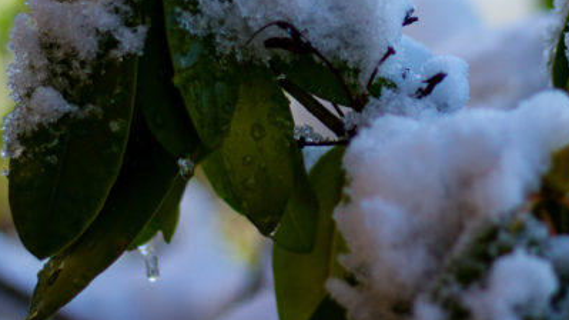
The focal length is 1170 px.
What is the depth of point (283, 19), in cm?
37.8
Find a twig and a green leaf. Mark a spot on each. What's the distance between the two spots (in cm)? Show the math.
Twig: at (314, 107), depth ≈ 38.2 cm
Green leaf: at (109, 226), depth ≈ 36.6 cm
Gap across the image ≈ 7.3 cm
Depth gap = 38.2 − 36.6 = 1.6 cm
Straight-line distance = √(gap across the image² + depth gap²) = √(7.3² + 1.6²) = 7.5 cm
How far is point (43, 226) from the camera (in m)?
0.357
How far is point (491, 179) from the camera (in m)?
0.320
